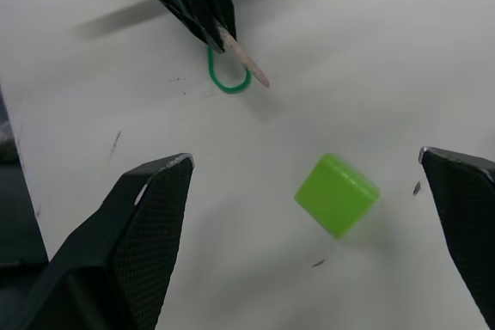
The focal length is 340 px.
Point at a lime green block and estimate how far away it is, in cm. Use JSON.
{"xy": [337, 195], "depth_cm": 14.9}
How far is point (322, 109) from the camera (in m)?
0.184
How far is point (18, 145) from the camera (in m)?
0.171
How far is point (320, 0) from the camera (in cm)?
22.2
